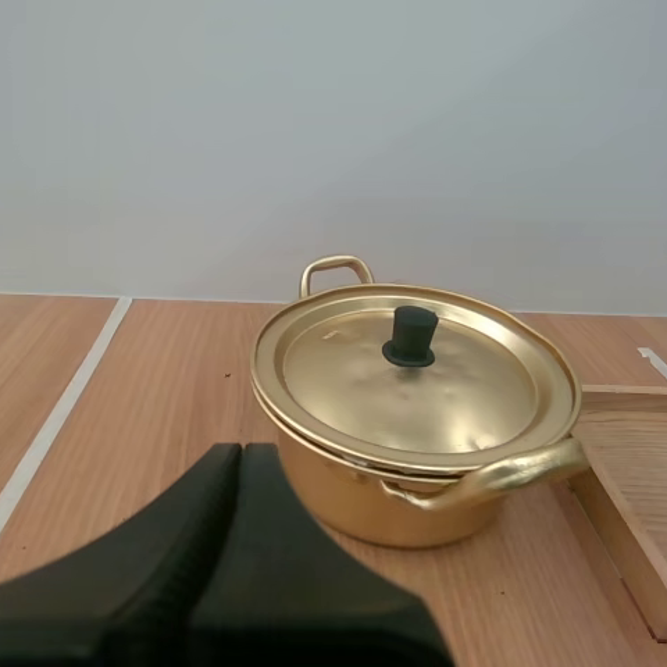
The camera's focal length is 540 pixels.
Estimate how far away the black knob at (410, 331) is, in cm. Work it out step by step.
Real size ≈ 3.2 cm
Edge pixels: (407, 367), (413, 306)
Apparent size = √((413 - 407)² + (367 - 306)²) = 61 px
Distance = focal length × real size / apparent size = 540 × 3.2 / 61 = 28.3 cm
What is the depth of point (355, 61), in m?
0.397
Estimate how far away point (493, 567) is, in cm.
26.6
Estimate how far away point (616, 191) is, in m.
0.446
